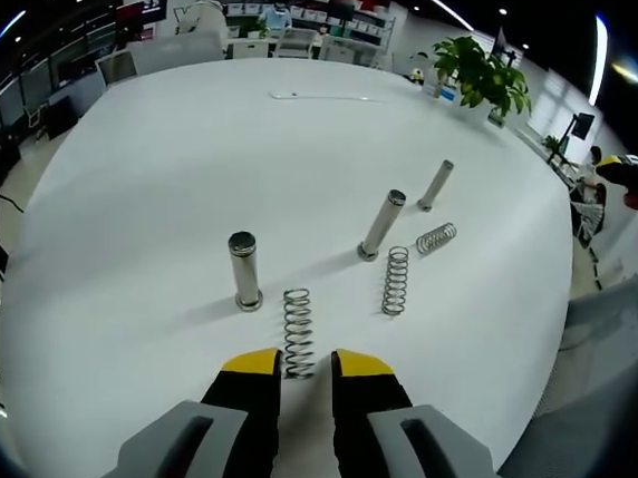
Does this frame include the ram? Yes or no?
No.
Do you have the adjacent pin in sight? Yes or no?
Yes.
